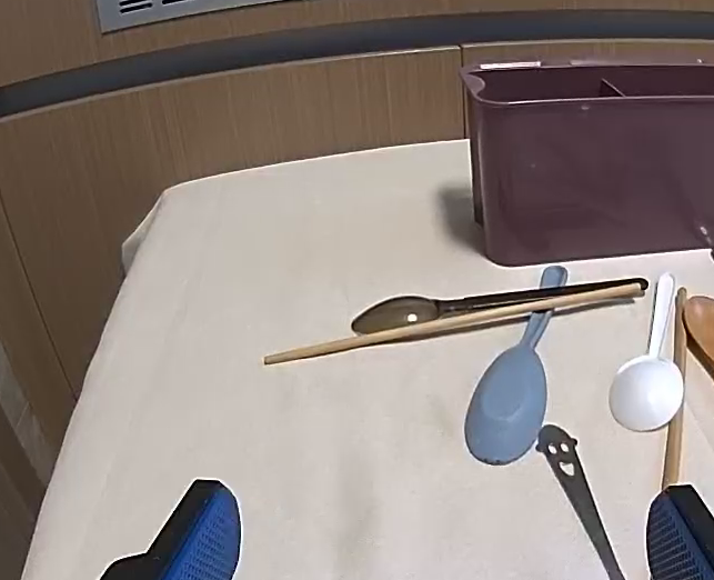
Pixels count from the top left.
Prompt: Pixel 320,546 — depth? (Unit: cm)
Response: 24.9 cm

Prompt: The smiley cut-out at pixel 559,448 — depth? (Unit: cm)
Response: 27.7 cm

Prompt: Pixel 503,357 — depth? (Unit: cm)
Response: 31.3 cm

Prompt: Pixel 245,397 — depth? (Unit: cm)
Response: 33.3 cm

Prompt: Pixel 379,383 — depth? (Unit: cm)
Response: 32.9 cm

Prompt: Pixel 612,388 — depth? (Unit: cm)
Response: 30.1 cm

